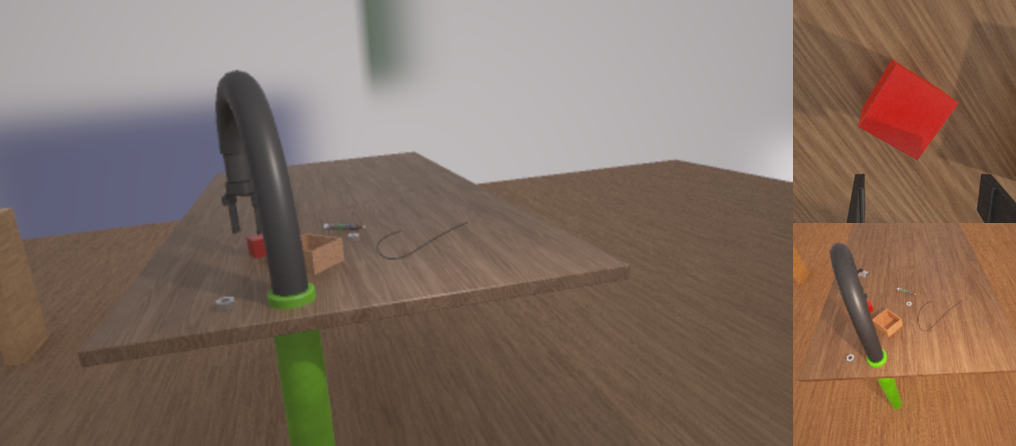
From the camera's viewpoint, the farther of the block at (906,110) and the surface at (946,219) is the surface at (946,219).
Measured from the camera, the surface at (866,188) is 21.5 centimeters away.
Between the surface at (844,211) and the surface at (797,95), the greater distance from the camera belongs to the surface at (844,211).
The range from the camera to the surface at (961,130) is 20.8 centimeters.
